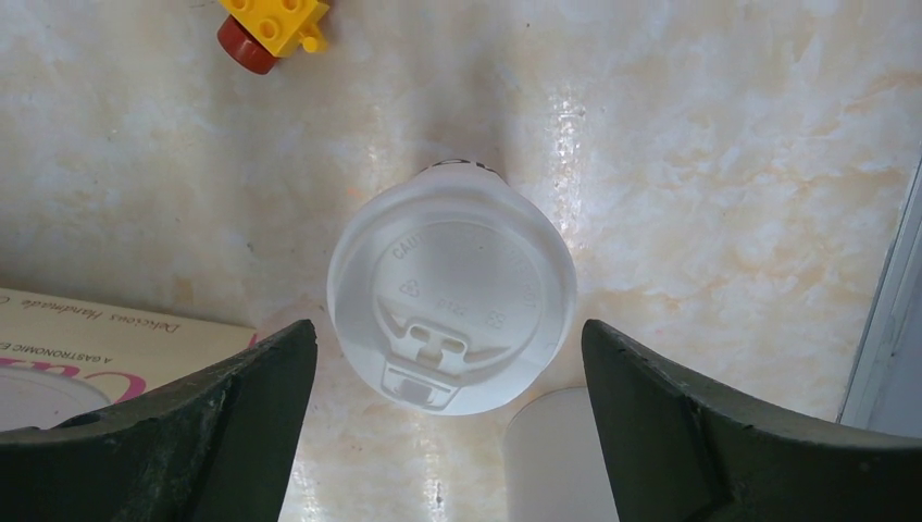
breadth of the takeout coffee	8.5 cm
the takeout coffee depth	16.1 cm
